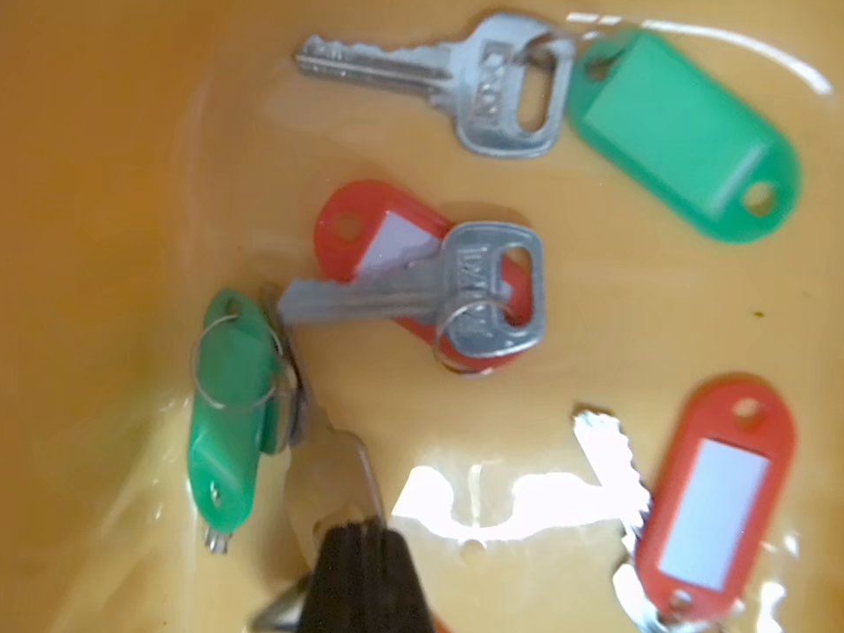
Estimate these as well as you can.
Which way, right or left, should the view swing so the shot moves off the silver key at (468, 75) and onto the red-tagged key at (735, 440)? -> right
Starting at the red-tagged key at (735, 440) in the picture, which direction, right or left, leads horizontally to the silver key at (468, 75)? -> left
